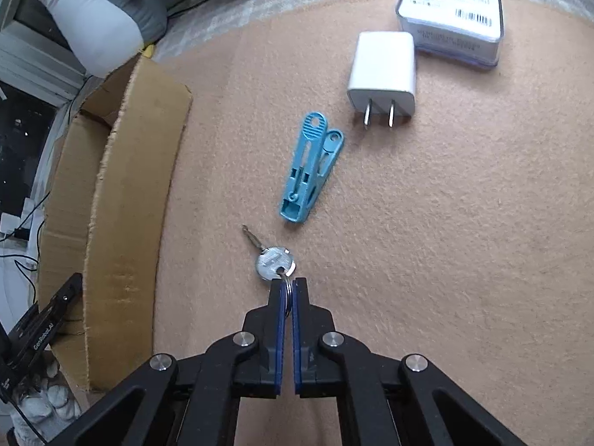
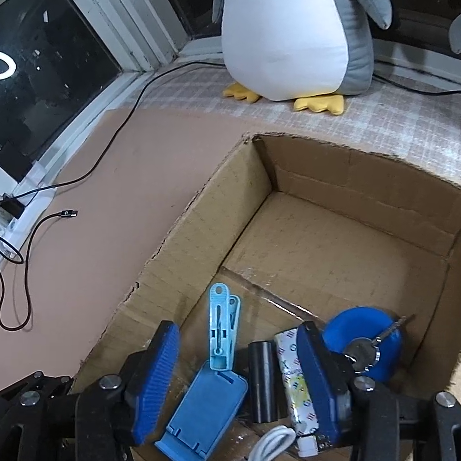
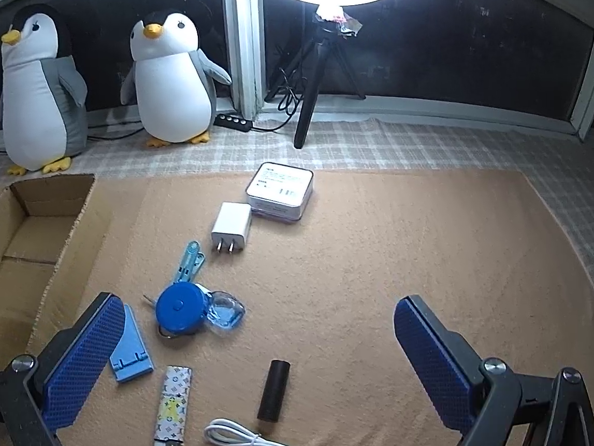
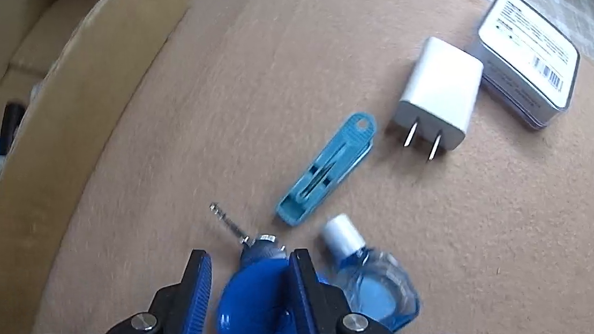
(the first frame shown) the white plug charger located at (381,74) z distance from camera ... 12 cm
